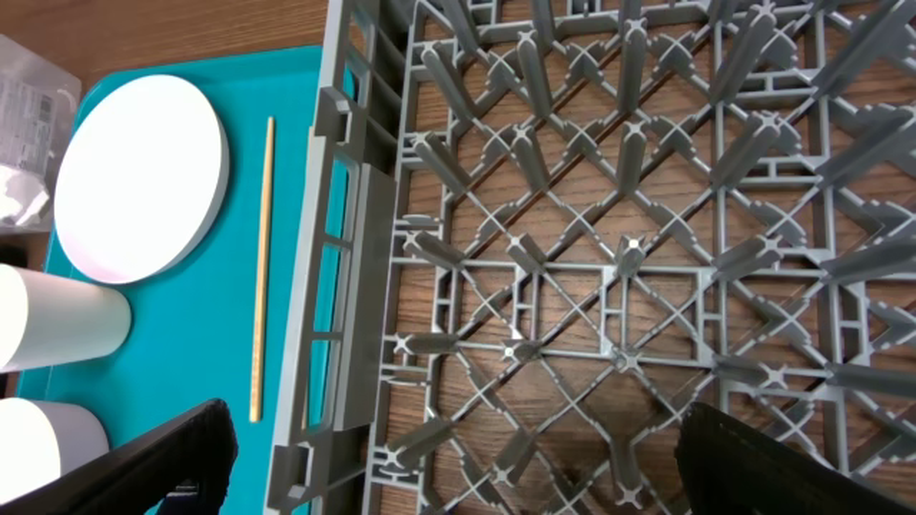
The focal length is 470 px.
| hand lateral shift for the thin wooden chopstick | Left 6.1in. |
| forward end effector travel left to the thin wooden chopstick | 12.2in. |
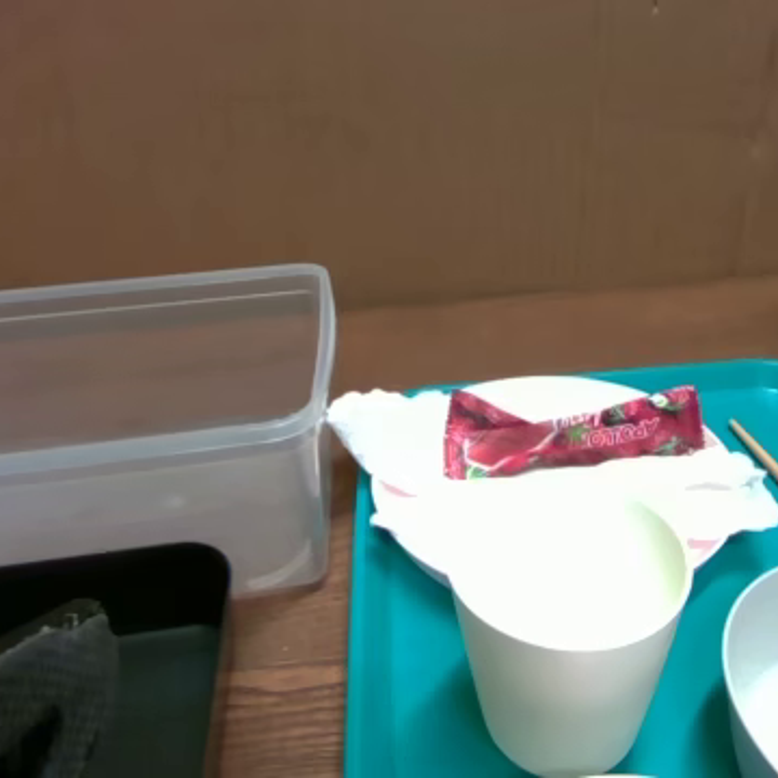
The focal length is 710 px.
| hand lateral shift for the red sauce packet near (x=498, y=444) | Right 0.9in. |
| forward end effector travel left to the red sauce packet | 9.8in. |
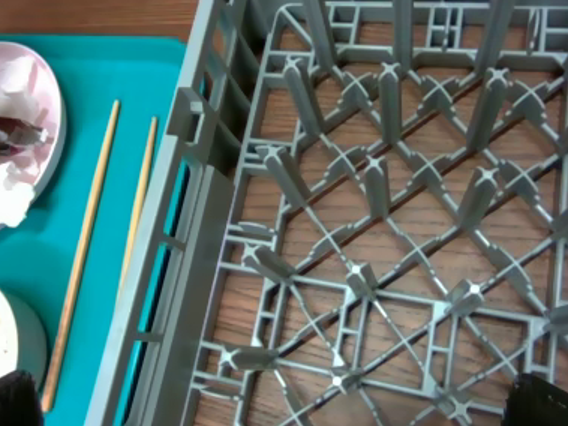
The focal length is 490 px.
| hand lateral shift for the thin wooden chopstick near (x=116, y=108) | Left 5.1in. |
| forward end effector travel left to the thin wooden chopstick near (x=116, y=108) | 12.9in. |
